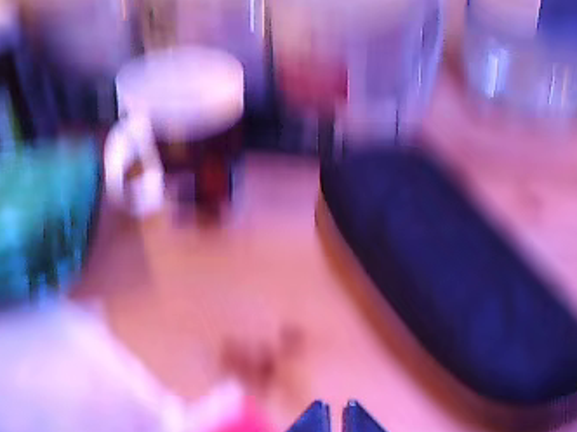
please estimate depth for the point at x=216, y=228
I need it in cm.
roughly 52.3cm
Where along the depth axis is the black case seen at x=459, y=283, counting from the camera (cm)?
roughly 39.9cm
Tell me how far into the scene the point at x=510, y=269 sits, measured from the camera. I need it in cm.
roughly 40.1cm
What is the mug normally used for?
Drinking hot drinks
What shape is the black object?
Long with rounded ends
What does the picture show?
A blurry view of a tabletop with a long black case, a white and dark mug, clear containers at the back and something green on the left, with gripper tips at the bottom edge.
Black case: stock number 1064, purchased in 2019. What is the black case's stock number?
1064
